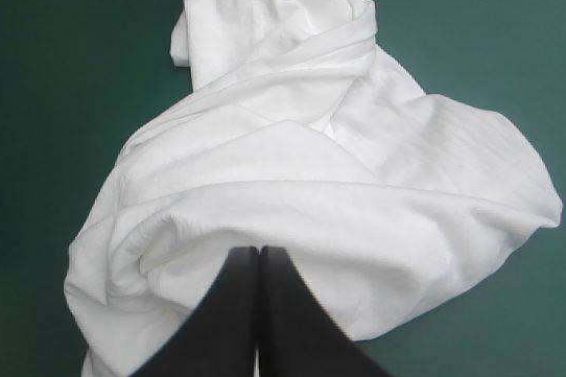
remaining stroke from the fingertips to the T-shirt seen at <337, 152>: 18.0cm
the T-shirt seen at <337, 152> L/R of the fingertips: right
